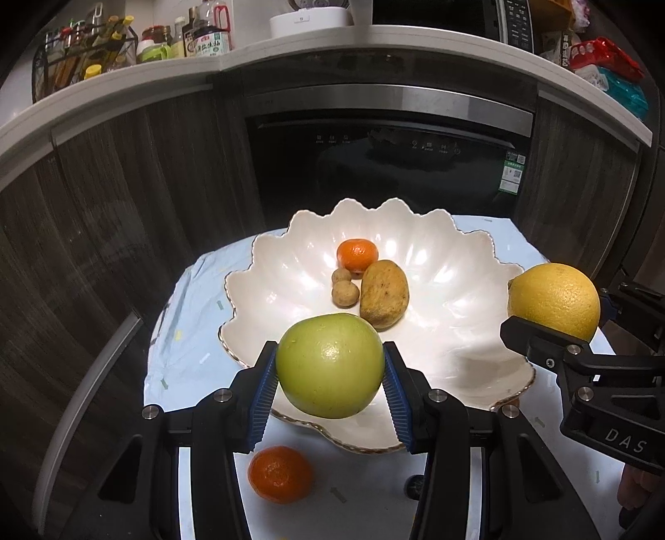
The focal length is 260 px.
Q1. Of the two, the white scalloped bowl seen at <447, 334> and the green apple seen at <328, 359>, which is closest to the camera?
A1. The green apple

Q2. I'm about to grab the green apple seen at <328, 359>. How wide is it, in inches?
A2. 1.7 inches

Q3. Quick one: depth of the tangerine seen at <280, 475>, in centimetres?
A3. 12.9 centimetres

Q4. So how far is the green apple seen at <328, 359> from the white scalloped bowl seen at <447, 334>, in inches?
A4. 7.4 inches

